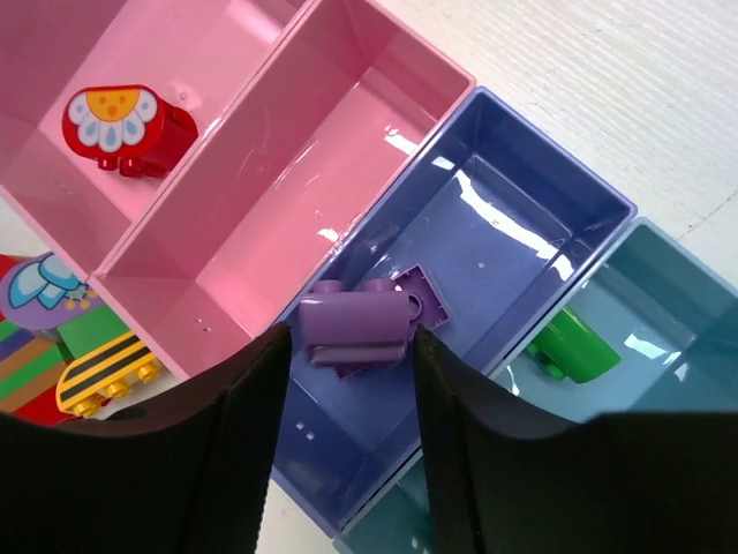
Of the two objects the dark blue bin at (519, 221) and the purple lego at (355, 321), which is at the greater distance from the gripper's fingertips?
[1] the dark blue bin
[2] the purple lego
[1]

To get the dark blue bin at (519, 221) over to the adjoining pink bin at (288, 173), would it have to go right or left in the image?
[1] left
[2] right
[1]

To get the adjoining pink bin at (288, 173) to the purple lego at (355, 321), which way does it have to go in the frame: down or up?
[1] down
[2] up
[1]

